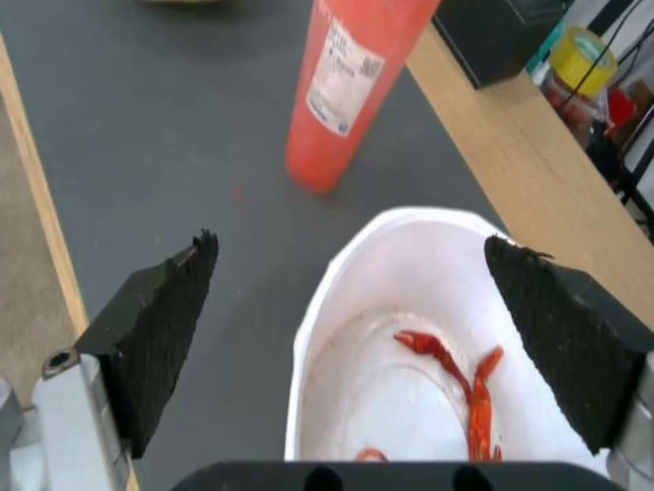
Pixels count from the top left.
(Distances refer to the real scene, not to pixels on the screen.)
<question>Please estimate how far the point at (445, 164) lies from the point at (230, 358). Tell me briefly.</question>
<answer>Straight line: 29.3 cm.</answer>
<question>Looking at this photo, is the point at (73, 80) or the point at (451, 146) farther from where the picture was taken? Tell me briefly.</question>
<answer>The point at (451, 146) is deeper.</answer>
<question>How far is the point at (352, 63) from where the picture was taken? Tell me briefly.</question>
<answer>Its depth is about 21.1 cm.</answer>
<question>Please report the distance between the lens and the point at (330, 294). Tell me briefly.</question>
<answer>18.3 cm.</answer>
